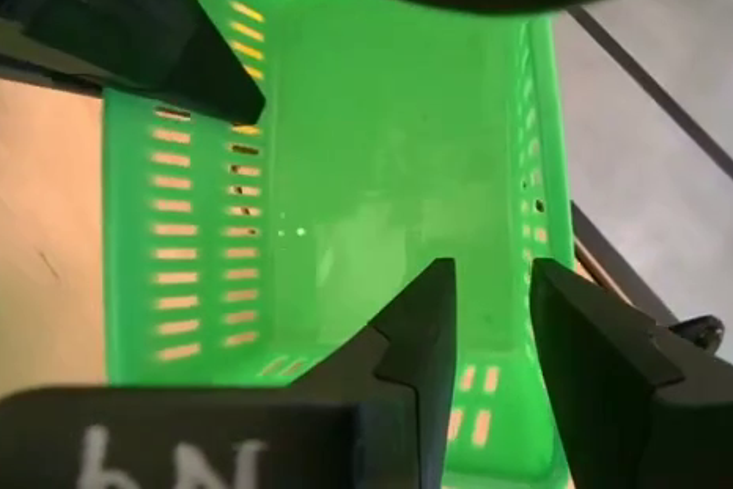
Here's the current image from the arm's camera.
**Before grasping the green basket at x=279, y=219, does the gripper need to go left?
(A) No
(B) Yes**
B

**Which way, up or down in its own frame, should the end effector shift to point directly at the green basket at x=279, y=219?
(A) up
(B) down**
B

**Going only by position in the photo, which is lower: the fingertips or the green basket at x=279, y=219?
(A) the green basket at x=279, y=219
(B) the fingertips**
B

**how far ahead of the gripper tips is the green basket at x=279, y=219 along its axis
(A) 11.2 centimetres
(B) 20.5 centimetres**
A

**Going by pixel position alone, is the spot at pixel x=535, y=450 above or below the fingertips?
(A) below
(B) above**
A

